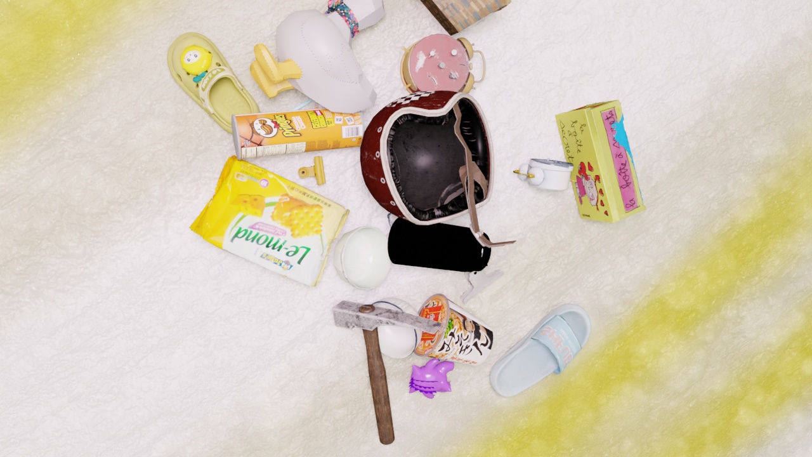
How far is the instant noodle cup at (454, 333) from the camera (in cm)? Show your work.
Edges: (416, 343), (493, 343)
Actual size across the line of sight: about 14.7 cm
Apparent size = 493 - 416 = 77 px
Focal length: about 580 px
Distance = focal length * actual size / apparent size = 580 * 14.7 / 77 = 110.7 cm
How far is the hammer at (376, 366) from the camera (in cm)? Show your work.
Edges: (385, 307), (385, 445)
Actual size across the line of sight: about 25.7 cm
Apparent size = 445 - 307 = 138 px
Distance = focal length * actual size / apparent size = 580 * 25.7 / 138 = 108.0 cm
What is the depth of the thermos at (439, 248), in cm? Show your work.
Edges: (388, 239), (490, 252)
Actual size across the line of sight: about 19.3 cm
Apparent size = sqrt((490 - 388)^2 + (252 - 239)^2) = 103 px
Distance = focal length * actual size / apparent size = 580 * 19.3 / 103 = 108.7 cm
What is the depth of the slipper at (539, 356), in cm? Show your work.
Edges: (498, 394), (585, 312)
Actual size across the line of sight: about 24.2 cm
Apparent size = sqrt((585 - 498)^2 + (394 - 312)^2) = 120 px
Distance = focal length * actual size / apparent size = 580 * 24.2 / 120 = 117.0 cm
